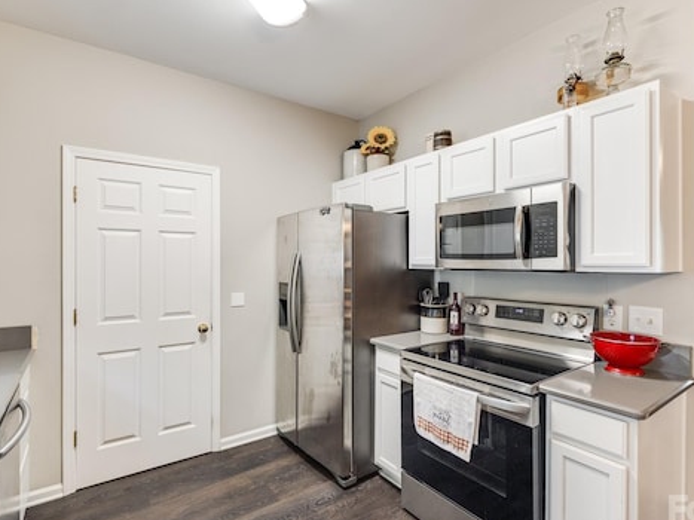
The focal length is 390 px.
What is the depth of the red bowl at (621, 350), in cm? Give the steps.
Edges: (591, 340), (660, 348)
Physical size ≈ 30.4 cm
Size in the image = √((660 - 591)² + (348 - 340)²) = 69 px
Distance from the camera = focal length · physical size / size in the image = 390 · 30.4 / 69 = 171.8 cm
